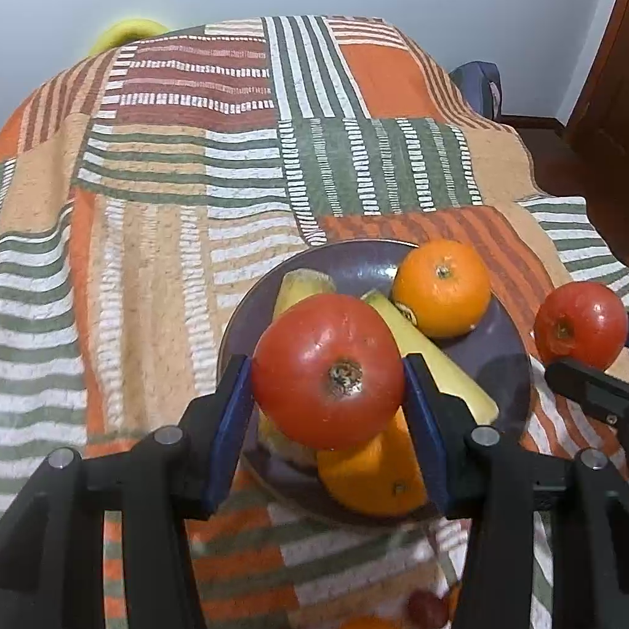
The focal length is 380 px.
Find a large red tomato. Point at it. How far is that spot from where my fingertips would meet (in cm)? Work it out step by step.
Where the fingertips would meet: at (329, 365), depth ≈ 13.1 cm
Large red tomato: at (326, 363), depth ≈ 9.7 cm
Forward = object depth - fingertip depth = 9.7 - 13.1 = -3.4 cm
Right of the fingertips ≈ -0.1 cm
Down from the fingertips ≈ -1.0 cm
Distance = sqrt(forward^2 + right^2 + down^2) = sqrt((-3.4)^2 + (-0.1)^2 + (-1.0)^2) = 3.5 cm
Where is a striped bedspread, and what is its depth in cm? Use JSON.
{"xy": [59, 293], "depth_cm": 23.0}
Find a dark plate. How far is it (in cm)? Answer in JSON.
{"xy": [490, 354], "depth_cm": 22.8}
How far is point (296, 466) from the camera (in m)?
0.181
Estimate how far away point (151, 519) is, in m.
0.048
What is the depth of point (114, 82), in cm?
33.1
